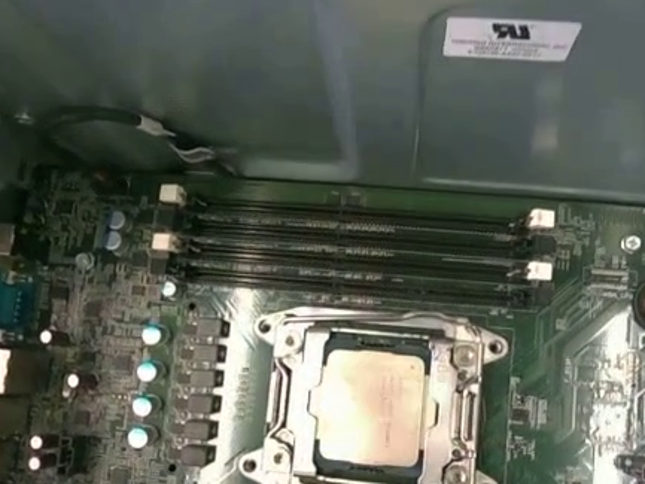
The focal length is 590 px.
1. Report the depth value at the green board at pixel 595,374. (Unit: centimeters) Leave out the unit.
22.6
2. Report the depth value at the grey case wall at pixel 252,61. (Unit: centimeters) Leave out the unit.
17.0
3. Report the depth value at the surface at 188,32. (Unit: centimeters) Leave out the unit.
15.7
4. Report the depth value at the surface at 578,228. (Unit: centimeters) Leave out the unit.
24.0
5. Report the depth value at the surface at 432,396. (Unit: centimeters) Leave out the unit.
22.4
6. Report the depth value at the surface at 562,161. (Unit: centimeters) Leave out the unit.
21.1
7. Am I right that the surface at 265,57 is closer to the camera than the surface at 624,384, or not? Answer yes or no.
Yes.
8. I'd like the distance from the camera to the surface at 218,94. (Unit: centimeters) Leave out the unit.
19.6
